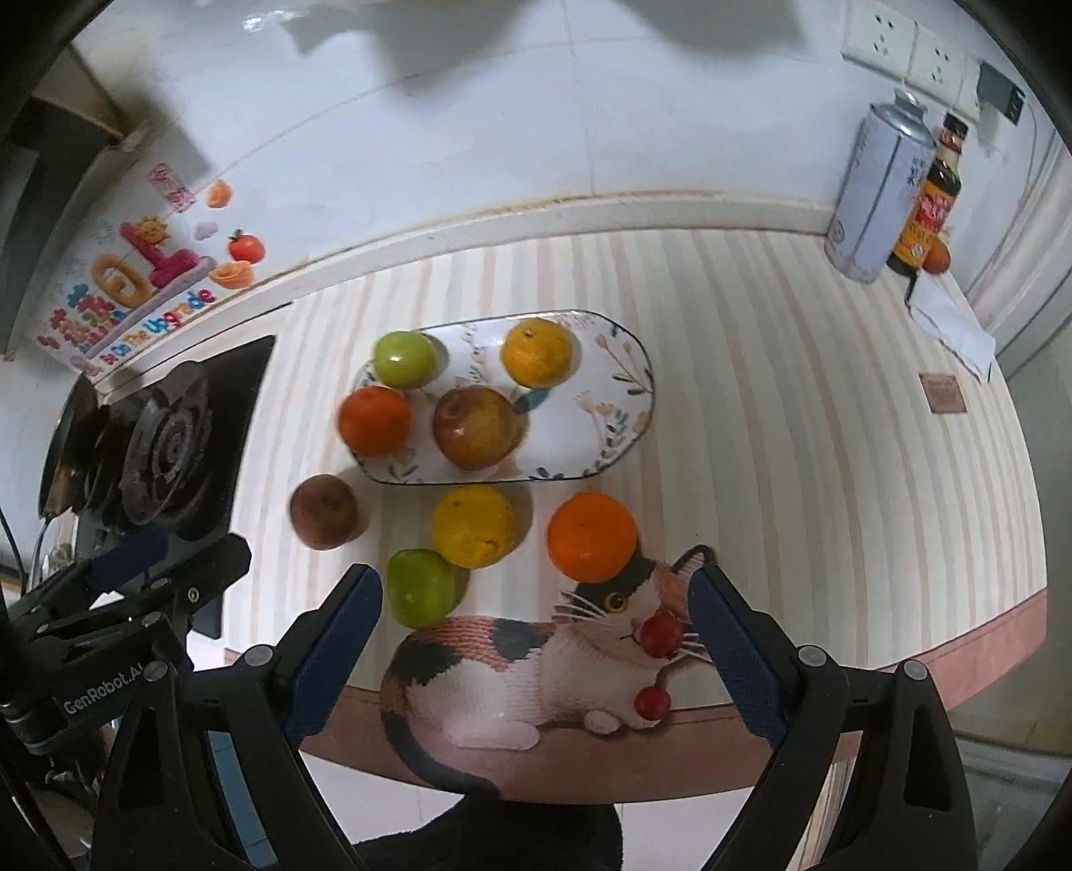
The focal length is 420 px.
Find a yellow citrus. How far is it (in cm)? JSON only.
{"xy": [474, 527], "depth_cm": 27.2}
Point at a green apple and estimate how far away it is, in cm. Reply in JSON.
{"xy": [422, 593], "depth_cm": 27.4}
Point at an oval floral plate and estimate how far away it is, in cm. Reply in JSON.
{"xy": [586, 421], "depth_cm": 33.8}
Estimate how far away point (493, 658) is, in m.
0.292
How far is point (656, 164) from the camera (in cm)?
34.2
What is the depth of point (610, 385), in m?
0.343
